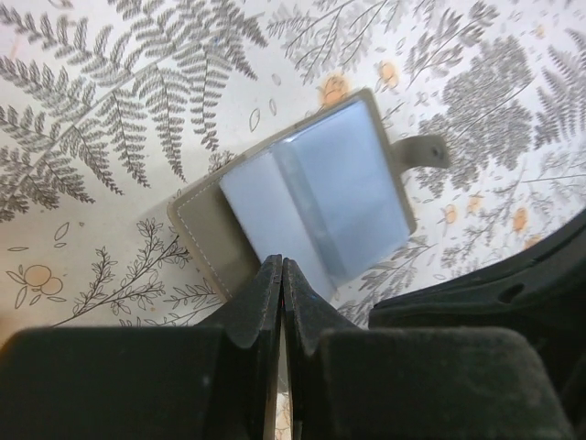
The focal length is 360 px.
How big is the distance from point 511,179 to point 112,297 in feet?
1.05

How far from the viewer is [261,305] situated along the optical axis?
0.09m

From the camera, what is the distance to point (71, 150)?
0.522ft

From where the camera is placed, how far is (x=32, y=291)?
0.521 feet

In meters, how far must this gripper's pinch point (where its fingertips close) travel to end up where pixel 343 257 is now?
0.08

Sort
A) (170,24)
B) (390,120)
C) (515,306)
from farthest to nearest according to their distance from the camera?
(390,120)
(170,24)
(515,306)

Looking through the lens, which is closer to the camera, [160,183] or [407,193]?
[160,183]

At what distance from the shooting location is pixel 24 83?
0.15 m

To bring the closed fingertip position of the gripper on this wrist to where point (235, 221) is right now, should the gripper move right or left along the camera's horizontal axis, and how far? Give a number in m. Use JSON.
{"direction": "left", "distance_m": 0.019}

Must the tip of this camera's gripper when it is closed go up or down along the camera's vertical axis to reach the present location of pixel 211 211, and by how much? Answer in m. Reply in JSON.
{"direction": "up", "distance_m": 0.023}

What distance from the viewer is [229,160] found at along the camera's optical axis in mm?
193

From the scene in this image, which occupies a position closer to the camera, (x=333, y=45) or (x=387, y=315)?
(x=387, y=315)

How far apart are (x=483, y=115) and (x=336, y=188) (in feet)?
0.52

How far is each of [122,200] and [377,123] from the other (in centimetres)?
16.0

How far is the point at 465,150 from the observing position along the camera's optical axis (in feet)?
0.91

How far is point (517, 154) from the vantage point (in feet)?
1.01

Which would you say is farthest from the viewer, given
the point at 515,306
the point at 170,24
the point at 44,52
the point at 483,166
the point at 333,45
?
the point at 483,166

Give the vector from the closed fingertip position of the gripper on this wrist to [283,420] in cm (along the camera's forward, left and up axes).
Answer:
(-4.4, -0.1, -4.0)

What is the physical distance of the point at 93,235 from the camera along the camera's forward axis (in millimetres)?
167

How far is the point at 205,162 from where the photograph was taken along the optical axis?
0.19 metres

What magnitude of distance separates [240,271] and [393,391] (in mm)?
122

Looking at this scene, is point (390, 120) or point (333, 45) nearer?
point (333, 45)

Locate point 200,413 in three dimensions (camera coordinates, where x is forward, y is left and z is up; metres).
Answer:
(0.029, 0.007, -0.016)

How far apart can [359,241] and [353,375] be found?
0.20 m

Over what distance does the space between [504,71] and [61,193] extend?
32.5 centimetres

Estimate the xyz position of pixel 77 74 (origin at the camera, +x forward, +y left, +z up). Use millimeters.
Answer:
(157, 92, 65)

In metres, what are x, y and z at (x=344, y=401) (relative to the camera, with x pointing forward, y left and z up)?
(0.030, -0.005, -0.015)
